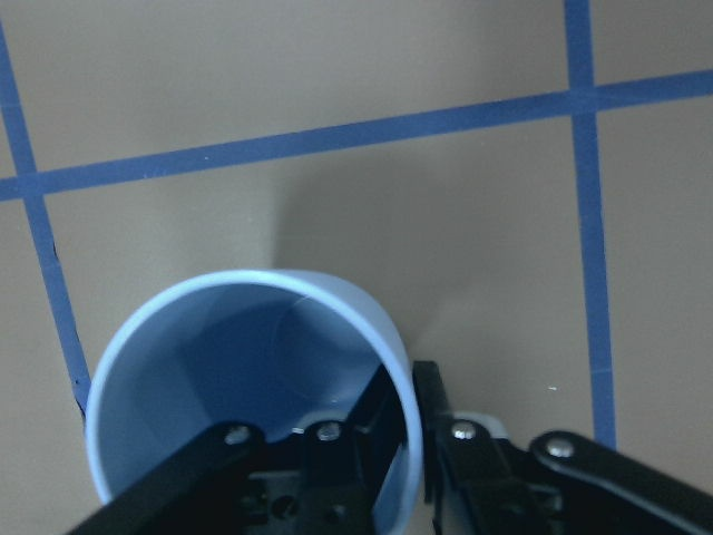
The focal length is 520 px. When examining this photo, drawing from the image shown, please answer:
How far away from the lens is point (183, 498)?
92mm

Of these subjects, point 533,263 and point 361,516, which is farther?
point 533,263

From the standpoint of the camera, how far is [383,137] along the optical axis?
21.7 cm

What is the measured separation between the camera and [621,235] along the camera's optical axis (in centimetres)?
21.9

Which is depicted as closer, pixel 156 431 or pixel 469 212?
pixel 156 431

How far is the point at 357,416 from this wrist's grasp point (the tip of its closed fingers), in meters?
0.039

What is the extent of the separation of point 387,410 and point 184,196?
0.145 meters

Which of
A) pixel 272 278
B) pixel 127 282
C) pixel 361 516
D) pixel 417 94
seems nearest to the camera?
pixel 361 516

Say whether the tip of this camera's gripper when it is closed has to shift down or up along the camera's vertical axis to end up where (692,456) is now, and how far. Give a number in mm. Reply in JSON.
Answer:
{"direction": "down", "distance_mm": 49}

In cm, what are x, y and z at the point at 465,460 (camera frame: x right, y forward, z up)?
(1.9, 10.2, -3.8)

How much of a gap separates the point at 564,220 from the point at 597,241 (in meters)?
0.017

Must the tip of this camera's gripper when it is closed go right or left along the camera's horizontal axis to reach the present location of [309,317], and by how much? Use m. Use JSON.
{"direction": "left", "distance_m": 0.036}

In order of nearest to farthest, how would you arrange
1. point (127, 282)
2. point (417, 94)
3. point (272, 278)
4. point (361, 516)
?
point (361, 516)
point (272, 278)
point (417, 94)
point (127, 282)

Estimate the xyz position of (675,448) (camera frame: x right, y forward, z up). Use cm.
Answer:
(14.2, 23.8, -8.4)

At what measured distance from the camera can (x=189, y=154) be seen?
8.76 inches

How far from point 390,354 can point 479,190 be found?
109 mm

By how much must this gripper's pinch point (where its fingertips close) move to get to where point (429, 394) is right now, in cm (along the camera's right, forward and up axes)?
(0.5, -2.6, 0.6)

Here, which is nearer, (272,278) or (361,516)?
(361,516)

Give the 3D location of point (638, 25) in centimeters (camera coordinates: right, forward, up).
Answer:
(10.7, 20.3, 9.4)

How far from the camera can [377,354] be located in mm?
220

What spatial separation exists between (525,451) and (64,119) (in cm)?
22.3

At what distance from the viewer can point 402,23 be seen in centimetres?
20.8

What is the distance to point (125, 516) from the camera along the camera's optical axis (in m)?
0.087

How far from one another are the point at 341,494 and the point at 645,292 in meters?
0.188

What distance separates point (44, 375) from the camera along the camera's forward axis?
248 mm

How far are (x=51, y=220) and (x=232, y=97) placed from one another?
99 mm

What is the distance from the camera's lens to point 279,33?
21.1cm
